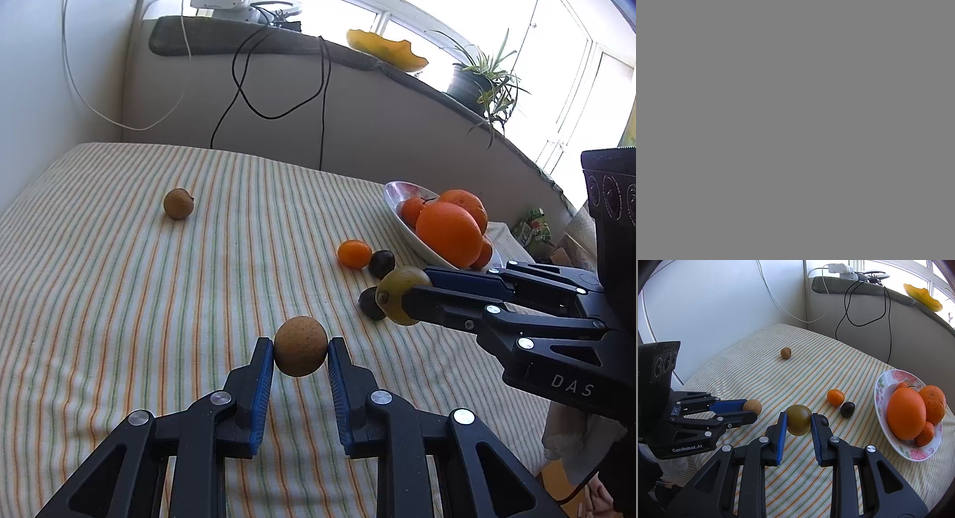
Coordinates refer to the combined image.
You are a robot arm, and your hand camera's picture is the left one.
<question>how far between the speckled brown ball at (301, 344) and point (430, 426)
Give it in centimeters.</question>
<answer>6.5 centimeters</answer>
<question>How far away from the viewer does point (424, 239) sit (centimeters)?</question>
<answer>26.3 centimeters</answer>
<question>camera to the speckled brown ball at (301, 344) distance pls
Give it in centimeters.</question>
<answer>11.5 centimeters</answer>
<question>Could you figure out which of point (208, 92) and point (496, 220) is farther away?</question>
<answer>point (496, 220)</answer>
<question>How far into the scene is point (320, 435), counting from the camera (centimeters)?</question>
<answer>12.1 centimeters</answer>
